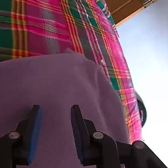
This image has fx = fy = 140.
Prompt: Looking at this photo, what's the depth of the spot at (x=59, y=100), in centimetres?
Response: 15.4

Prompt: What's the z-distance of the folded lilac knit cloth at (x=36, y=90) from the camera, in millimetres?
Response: 139

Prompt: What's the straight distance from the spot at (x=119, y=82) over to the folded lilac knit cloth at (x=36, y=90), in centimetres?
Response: 28.1

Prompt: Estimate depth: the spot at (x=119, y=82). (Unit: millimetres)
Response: 376

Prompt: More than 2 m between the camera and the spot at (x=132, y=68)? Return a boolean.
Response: False

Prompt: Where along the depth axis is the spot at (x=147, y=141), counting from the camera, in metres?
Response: 1.352

